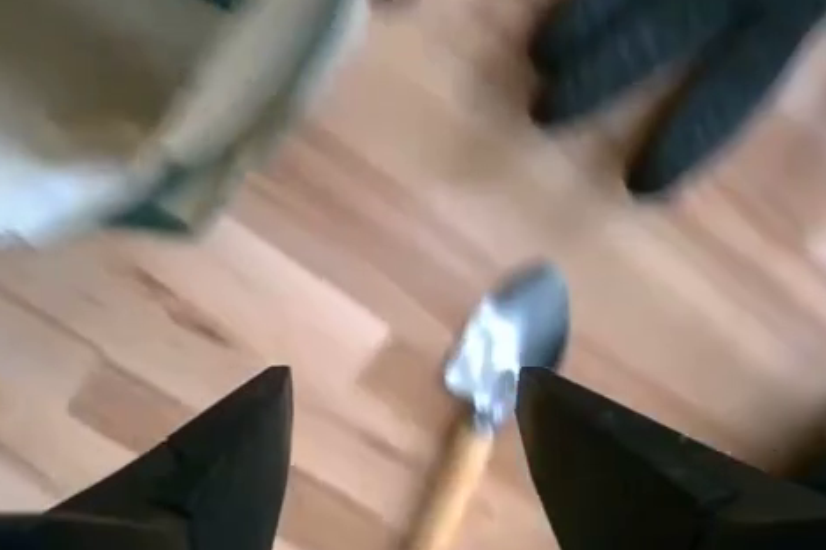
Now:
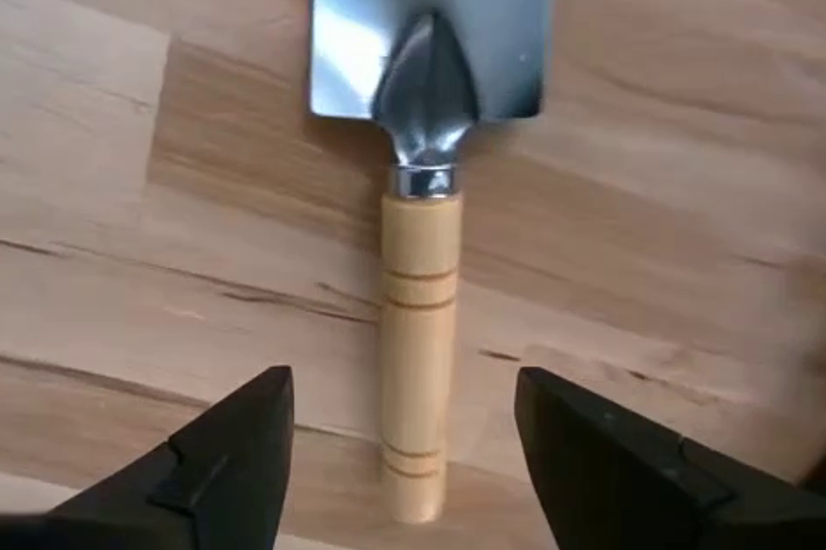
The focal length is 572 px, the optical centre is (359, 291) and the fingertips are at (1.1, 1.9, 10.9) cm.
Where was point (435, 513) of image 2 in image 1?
out of view
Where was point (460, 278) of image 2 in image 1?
[482, 474]
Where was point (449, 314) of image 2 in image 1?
[471, 487]
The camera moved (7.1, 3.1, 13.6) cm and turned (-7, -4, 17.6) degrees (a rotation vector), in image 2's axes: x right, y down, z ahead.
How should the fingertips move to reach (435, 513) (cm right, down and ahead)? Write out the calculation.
In image 1: out of view, so can't triangulate
Estimated depth ≈ 16.3 cm
Right of the camera = (x - centre x) · depth / focal length = (435 - 359) · 16.3 / 572 = 2.2 cm
Down from the camera = (y - centre y) · depth / focal length = (513 - 291) · 16.3 / 572 = 6.3 cm
From the fingertips = (right, down, depth) - fingertips = (2.2, 6.3, 16.3) - (1.1, 1.9, 10.9) = (1.1, 4.4, 5.4) cm
Between the fingers? no
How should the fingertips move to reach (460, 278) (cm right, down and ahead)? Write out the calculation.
In image 1: (482, 474)
Lens distortion: small
With the camera's turn undone = (482, 474) rotated by (7, 4, -17.6) degrees = (559, 353)
Disparity in x = 559 - 460 = 99 px
Pixels from centre = 559 - 359 = 200 px
Depth = (focal length · move right - pixels from centre · move ahead) / disparity = (572 · 7.1 - 200 · 13.6) / 99 = (4061.2 - 2720) / 99 = 1341.2 / 99 = 13.5 cm
Right of the camera = (x - centre x) · depth / focal length = (460 - 359) · 13.5 / 572 = 2.4 cm
Down from the camera = (y - centre y) · depth / focal length = (278 - 291) · 13.5 / 572 = -0.3 cm
From the fingertips = (right, down, depth) - fingertips = (2.4, -0.3, 13.5) - (1.1, 1.9, 10.9) = (1.3, -2.2, 2.6) cm
Between the fingers? no
